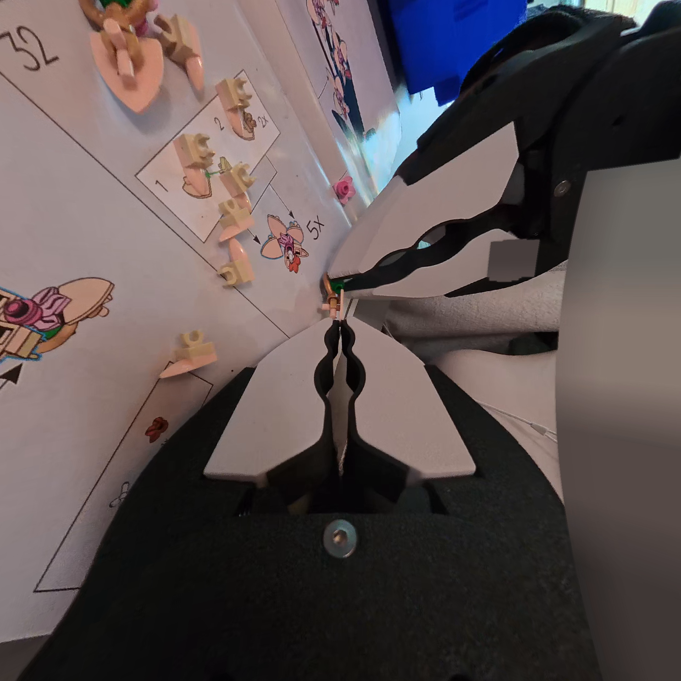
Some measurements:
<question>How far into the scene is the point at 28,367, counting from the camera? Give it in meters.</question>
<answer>0.061 meters.</answer>
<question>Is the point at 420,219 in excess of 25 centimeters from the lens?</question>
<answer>No.</answer>
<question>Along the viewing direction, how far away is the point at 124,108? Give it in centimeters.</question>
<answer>7.9 centimeters.</answer>
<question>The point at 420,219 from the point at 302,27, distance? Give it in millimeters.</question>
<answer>129 millimeters.</answer>
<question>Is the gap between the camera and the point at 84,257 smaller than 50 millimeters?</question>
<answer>No.</answer>
